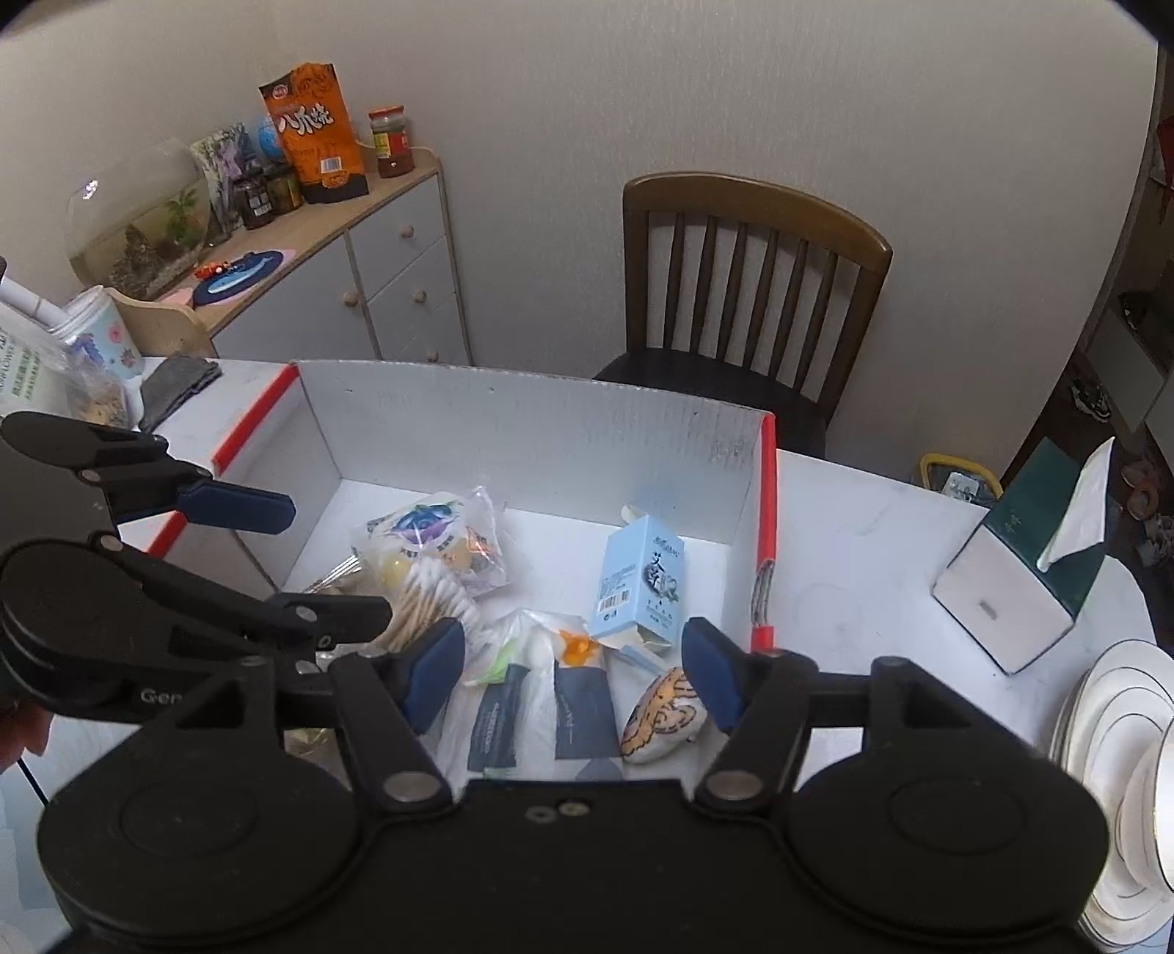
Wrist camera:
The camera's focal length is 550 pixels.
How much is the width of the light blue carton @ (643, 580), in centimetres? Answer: approx. 4.4 centimetres
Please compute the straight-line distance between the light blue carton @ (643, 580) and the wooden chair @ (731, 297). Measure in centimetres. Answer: approx. 80.6 centimetres
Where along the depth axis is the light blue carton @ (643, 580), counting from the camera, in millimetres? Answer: approx. 265 millimetres
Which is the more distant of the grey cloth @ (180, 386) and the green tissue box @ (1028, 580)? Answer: the grey cloth
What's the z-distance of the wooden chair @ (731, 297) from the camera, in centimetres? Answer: approx. 91.5 centimetres
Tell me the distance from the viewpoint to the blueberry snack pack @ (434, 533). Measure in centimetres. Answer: approx. 27.7 centimetres
